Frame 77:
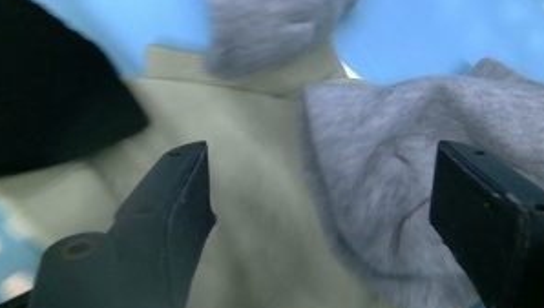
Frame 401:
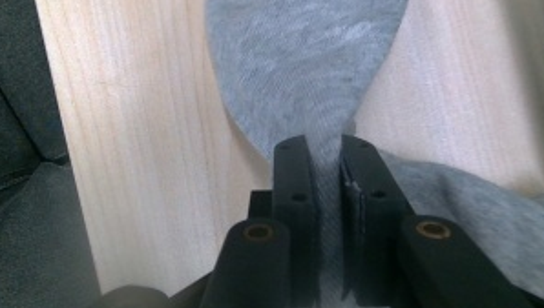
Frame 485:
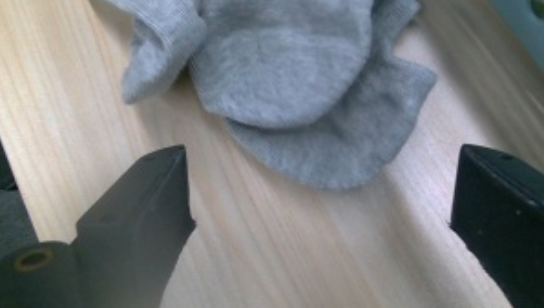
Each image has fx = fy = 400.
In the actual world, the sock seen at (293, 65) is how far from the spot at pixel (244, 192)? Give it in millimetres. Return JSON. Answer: {"answer_mm": 53}
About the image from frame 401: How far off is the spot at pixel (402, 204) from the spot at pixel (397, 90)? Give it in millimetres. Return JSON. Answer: {"answer_mm": 78}
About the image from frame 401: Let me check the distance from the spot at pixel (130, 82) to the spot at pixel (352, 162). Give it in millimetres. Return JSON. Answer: {"answer_mm": 107}
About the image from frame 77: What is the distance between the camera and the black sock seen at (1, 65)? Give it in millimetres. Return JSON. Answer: {"answer_mm": 123}
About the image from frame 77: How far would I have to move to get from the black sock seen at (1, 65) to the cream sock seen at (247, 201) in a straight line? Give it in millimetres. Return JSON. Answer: {"answer_mm": 88}
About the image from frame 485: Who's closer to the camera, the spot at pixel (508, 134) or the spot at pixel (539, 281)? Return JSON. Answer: {"answer": "spot at pixel (539, 281)"}
